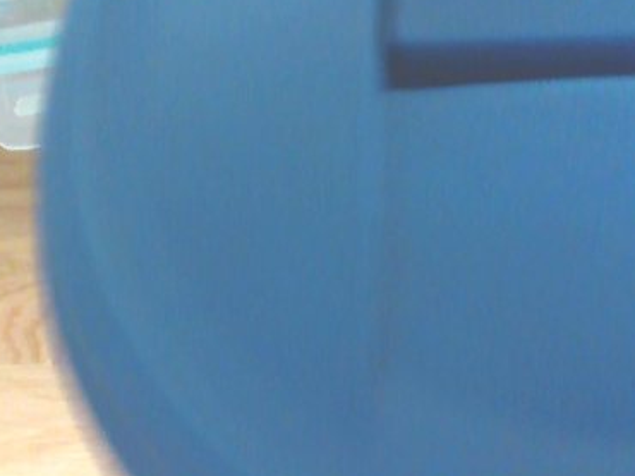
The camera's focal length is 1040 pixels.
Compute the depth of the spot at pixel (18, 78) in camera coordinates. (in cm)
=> It's roughly 34.0 cm from the lens.
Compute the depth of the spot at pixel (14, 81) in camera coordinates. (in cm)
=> It's roughly 34.0 cm from the lens.
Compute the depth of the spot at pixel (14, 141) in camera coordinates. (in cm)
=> It's roughly 34.3 cm from the lens.
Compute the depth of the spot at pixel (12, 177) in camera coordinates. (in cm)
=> It's roughly 39.2 cm from the lens.
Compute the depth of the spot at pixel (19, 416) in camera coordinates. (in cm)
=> It's roughly 34.8 cm from the lens.
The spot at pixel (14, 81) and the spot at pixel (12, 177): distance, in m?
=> Best guess: 0.061 m.
